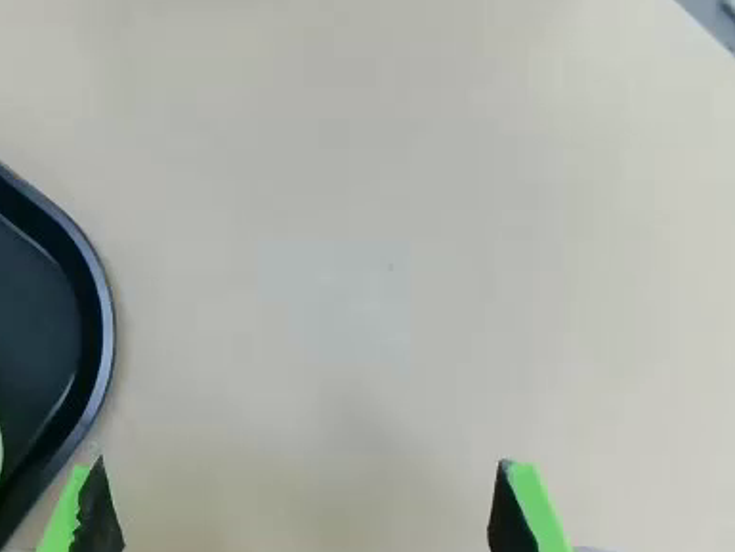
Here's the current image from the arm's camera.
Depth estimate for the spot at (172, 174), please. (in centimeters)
25 centimetres.
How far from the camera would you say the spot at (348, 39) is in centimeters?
28 centimetres.
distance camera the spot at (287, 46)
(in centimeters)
27 centimetres.
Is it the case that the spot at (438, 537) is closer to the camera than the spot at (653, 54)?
Yes.
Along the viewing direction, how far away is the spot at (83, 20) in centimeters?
25 centimetres.
